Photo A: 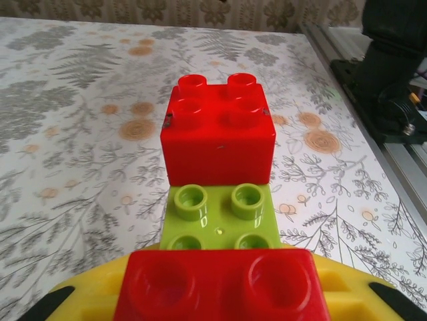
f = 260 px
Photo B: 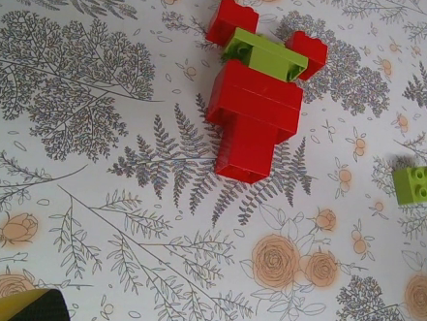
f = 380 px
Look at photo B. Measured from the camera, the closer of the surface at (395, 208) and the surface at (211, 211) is the surface at (211, 211).
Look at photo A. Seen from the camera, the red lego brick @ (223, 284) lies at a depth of 5 cm.
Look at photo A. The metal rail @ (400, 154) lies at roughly 28 cm from the camera.
